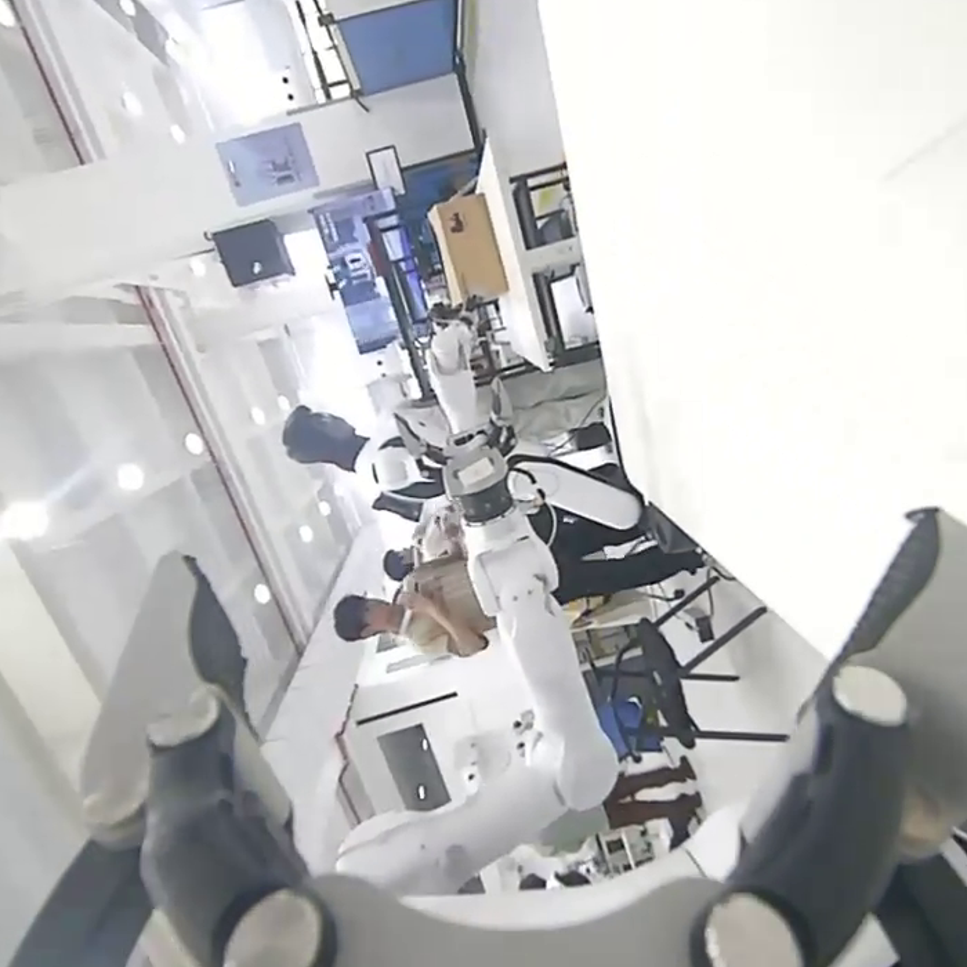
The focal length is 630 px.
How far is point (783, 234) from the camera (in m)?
0.335
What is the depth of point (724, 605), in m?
2.784
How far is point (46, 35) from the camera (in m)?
3.745
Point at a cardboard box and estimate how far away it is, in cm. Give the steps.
Position in the image: (460, 223)
Edge pixels: (454, 198), (482, 296)
Span in pixels = sqrt((482 - 454)^2 + (296 - 198)^2) = 102 px
Actual span: about 27.4 cm
Depth = focal length * actual span / span in pixels = 630 * 27.4 / 102 = 169.2 cm
